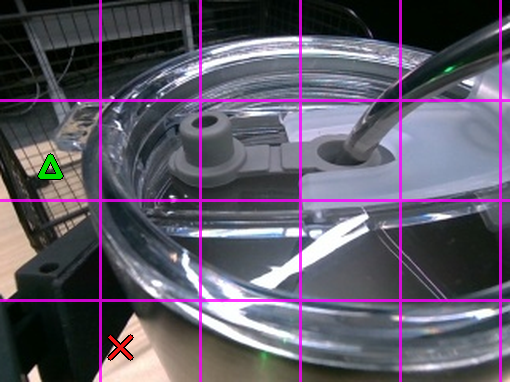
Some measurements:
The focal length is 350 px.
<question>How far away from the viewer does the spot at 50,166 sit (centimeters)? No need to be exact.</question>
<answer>42 centimeters</answer>
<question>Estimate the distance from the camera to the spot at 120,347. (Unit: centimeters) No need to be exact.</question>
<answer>26 centimeters</answer>
